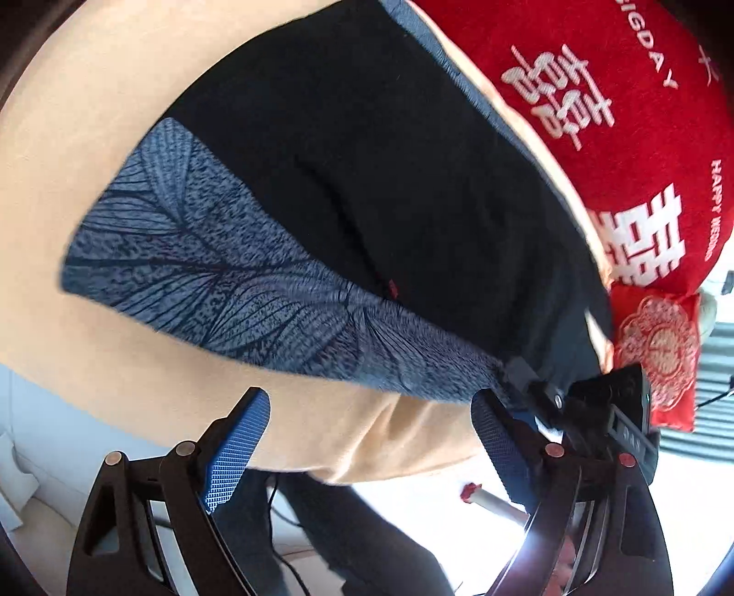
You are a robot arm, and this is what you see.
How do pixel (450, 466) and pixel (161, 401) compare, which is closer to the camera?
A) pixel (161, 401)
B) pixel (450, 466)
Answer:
A) pixel (161, 401)
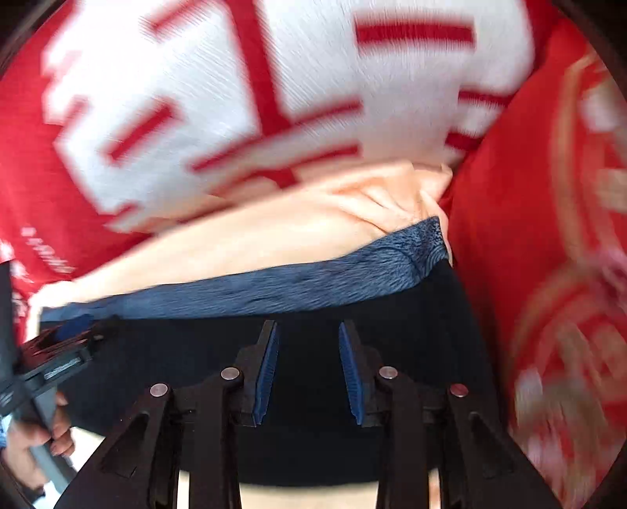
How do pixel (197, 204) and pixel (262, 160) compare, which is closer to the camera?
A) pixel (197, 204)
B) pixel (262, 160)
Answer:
B) pixel (262, 160)
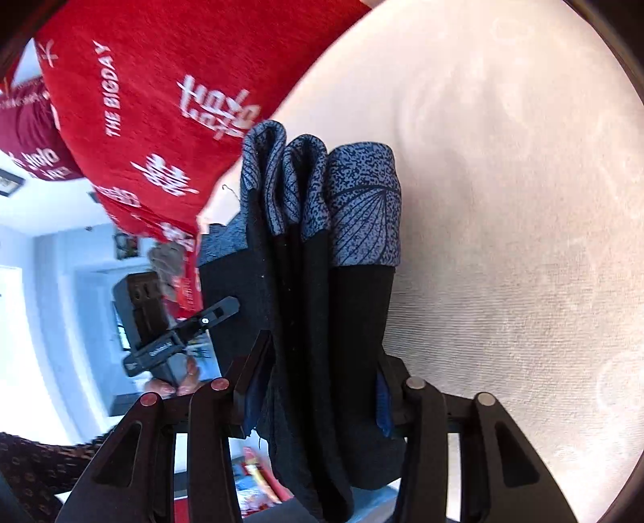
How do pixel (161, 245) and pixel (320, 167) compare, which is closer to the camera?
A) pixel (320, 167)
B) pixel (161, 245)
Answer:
A) pixel (320, 167)
